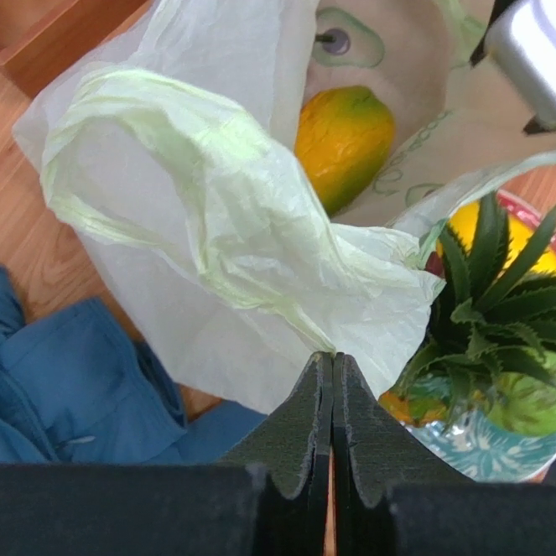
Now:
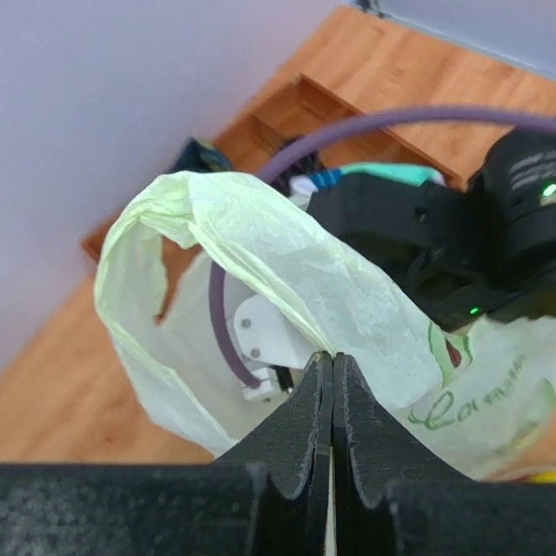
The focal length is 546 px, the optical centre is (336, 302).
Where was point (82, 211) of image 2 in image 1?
out of view
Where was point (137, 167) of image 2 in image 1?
out of view
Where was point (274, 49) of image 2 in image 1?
out of view
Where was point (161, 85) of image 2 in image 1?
out of view
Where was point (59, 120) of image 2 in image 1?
out of view
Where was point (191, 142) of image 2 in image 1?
out of view
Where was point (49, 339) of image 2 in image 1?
out of view
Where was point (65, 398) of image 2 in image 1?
out of view
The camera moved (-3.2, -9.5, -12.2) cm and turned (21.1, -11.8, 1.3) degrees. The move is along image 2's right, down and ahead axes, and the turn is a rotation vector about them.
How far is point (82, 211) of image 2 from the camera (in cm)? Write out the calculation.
In image 1: out of view, so can't triangulate
Estimated depth: about 58.3 cm
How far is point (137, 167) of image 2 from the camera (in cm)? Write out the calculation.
In image 1: out of view, so can't triangulate
Estimated depth: about 62.5 cm
